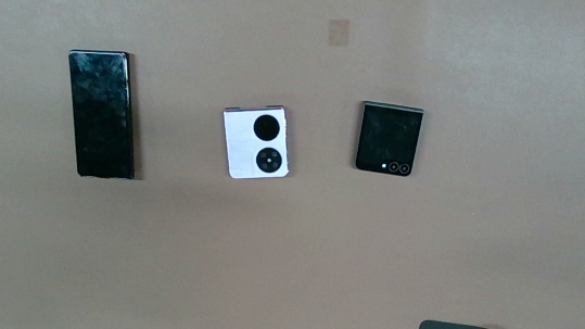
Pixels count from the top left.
the black flip phone at <101, 86> z distance from camera - 51.2 cm
the black flip phone at <101, 86> estimated length - 15.7 cm
